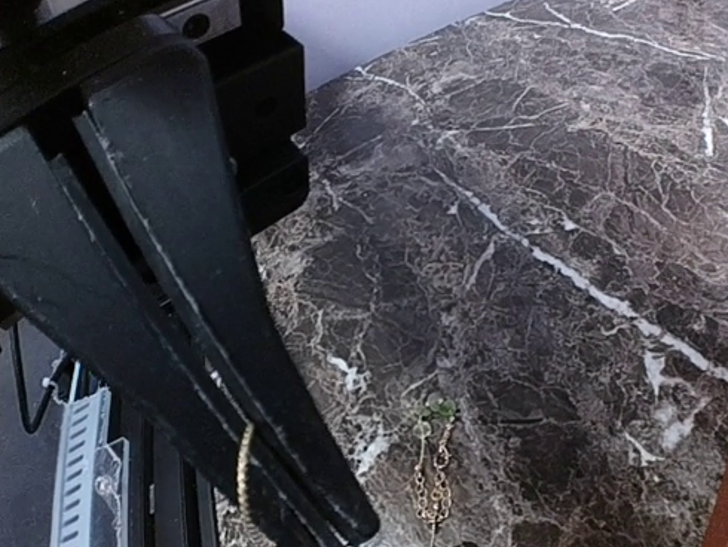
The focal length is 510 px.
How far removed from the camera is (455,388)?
213 mm

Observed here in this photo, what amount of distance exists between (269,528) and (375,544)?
13.6cm

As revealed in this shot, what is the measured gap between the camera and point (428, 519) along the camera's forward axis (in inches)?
6.94

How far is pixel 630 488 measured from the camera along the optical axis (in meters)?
0.152

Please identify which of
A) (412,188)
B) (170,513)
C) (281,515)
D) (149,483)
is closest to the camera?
(281,515)

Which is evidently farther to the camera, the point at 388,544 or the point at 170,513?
the point at 170,513

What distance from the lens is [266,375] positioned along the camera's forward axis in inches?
2.55

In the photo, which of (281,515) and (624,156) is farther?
(624,156)

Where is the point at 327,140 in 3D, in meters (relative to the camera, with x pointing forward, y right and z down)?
(0.427, -0.031, -0.114)

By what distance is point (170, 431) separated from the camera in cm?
6.1

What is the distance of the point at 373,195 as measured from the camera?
340 mm

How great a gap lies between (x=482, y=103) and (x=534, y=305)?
0.675 feet

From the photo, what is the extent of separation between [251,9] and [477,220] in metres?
0.207

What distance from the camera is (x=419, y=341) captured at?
0.239 m

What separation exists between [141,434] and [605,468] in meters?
0.246

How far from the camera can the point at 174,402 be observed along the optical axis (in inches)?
2.38

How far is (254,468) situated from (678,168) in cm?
27.7

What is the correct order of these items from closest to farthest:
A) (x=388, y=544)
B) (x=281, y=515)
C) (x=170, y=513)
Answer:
(x=281, y=515) → (x=388, y=544) → (x=170, y=513)

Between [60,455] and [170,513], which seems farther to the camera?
[60,455]

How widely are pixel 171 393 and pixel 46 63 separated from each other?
5.8 cm

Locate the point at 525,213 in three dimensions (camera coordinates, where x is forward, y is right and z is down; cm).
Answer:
(27.0, 8.8, -3.4)

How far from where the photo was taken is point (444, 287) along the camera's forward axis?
257 mm

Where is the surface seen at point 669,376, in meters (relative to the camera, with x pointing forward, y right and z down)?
(0.173, 0.121, 0.039)
